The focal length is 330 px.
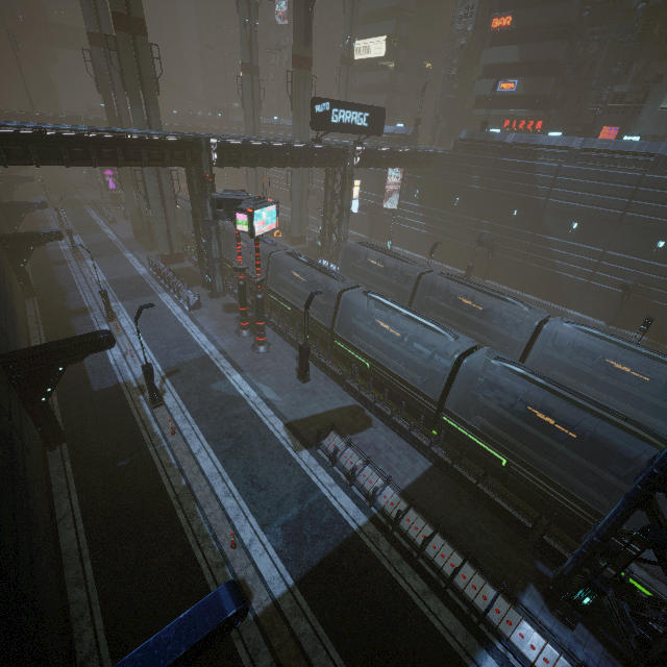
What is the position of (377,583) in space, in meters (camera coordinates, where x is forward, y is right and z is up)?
(11.35, 1.51, -8.50)

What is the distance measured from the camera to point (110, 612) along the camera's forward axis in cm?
1017

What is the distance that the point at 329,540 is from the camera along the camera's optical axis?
489 inches

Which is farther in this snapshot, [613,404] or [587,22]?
[587,22]

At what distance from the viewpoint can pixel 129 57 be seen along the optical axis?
25.7m

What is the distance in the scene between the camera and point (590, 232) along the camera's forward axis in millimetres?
29359

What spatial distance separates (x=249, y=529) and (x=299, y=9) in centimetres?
4236

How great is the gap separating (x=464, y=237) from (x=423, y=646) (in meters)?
36.8

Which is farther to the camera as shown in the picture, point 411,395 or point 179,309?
point 179,309

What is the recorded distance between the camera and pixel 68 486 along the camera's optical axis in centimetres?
1346

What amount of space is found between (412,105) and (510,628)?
225 feet

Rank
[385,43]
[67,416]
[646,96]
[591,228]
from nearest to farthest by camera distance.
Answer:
[67,416]
[591,228]
[646,96]
[385,43]

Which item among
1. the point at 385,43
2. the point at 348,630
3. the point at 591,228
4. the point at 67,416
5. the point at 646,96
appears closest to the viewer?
the point at 348,630

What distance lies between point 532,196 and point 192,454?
117ft

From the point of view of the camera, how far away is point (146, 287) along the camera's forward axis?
29.6 m

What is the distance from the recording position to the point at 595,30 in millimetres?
33125

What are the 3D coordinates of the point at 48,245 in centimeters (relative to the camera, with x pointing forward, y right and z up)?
(3662, -3130, 967)

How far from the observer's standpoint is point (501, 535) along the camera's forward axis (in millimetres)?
13062

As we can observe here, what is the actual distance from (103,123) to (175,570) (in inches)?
2998

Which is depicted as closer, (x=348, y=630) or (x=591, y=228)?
(x=348, y=630)

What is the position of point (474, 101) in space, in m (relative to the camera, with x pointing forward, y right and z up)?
(44.81, 18.98, 31.16)

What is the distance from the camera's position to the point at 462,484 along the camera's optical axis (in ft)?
48.0

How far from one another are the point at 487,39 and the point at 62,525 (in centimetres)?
6033
